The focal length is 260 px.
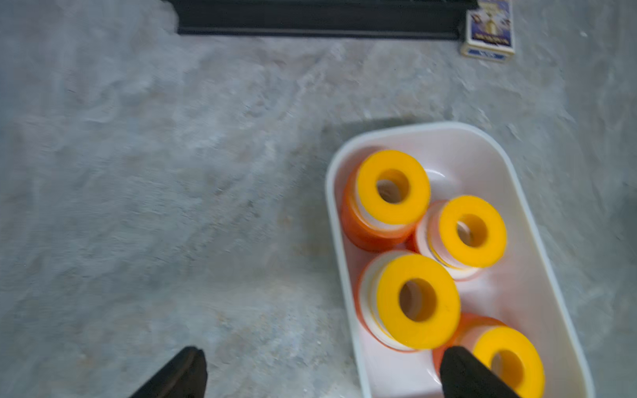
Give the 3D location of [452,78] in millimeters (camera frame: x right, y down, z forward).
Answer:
(169, -143, 334)

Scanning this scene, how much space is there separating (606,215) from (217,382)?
1.415 feet

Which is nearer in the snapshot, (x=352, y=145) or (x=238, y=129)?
(x=352, y=145)

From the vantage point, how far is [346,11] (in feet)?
1.027

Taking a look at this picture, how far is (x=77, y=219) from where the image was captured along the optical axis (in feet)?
0.856

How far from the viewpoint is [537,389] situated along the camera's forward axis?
0.195 m

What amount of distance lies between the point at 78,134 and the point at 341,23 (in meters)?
0.316

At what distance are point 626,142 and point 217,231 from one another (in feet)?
1.588

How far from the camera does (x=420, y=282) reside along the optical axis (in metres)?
0.204

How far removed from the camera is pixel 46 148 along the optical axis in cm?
28.1

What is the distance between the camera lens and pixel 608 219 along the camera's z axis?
283 mm

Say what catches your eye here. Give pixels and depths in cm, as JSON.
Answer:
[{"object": "sealing tape", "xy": [417, 300], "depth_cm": 21.0}]

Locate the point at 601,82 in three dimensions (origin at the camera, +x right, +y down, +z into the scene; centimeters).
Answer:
(36.8, -14.2, 33.8)

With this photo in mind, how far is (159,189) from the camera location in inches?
10.73

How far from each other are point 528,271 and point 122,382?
361 mm

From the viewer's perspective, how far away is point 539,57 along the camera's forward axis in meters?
0.346

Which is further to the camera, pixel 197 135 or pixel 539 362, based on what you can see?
pixel 197 135
